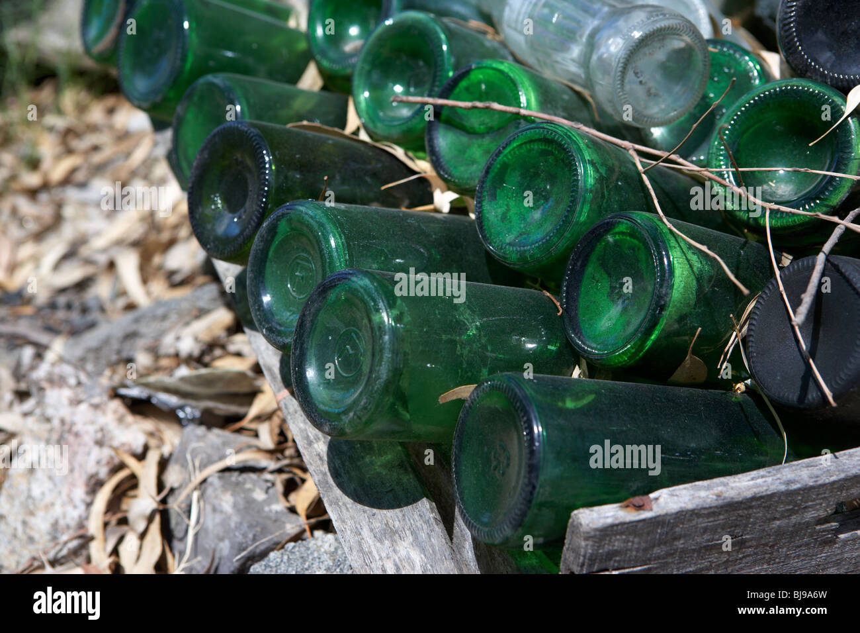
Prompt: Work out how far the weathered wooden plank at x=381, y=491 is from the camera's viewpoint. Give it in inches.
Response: 23.8 inches

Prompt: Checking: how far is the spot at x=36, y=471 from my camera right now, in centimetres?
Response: 77.0 centimetres

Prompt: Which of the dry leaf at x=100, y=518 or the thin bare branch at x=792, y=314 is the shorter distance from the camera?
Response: The thin bare branch

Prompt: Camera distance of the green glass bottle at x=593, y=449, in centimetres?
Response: 50.1 centimetres

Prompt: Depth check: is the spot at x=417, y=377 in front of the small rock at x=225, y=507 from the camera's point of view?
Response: Yes

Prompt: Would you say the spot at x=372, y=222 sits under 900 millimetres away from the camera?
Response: Yes

